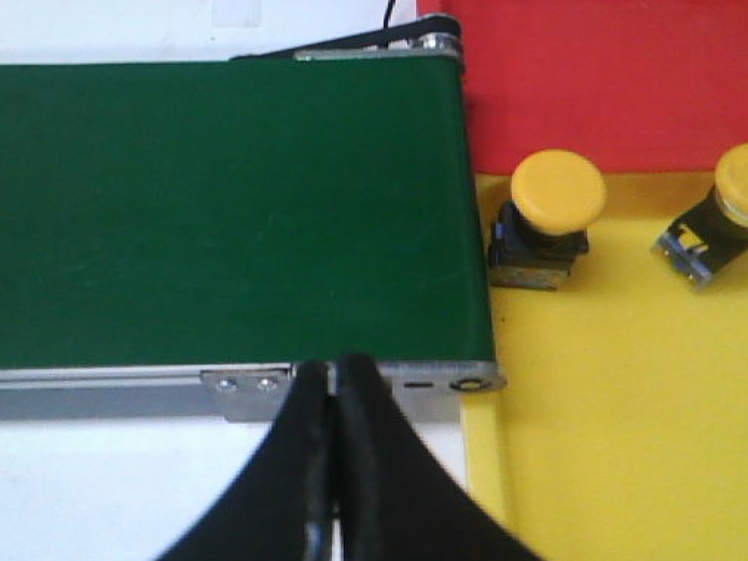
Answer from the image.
Q: Which side of the image, right or left, is farther from the red tray near (636, 27)?
A: left
Q: Suppose a half-photo thumbnail must exclude the part of the red tray near (636, 27). Which half, right or left, should it show?
A: left
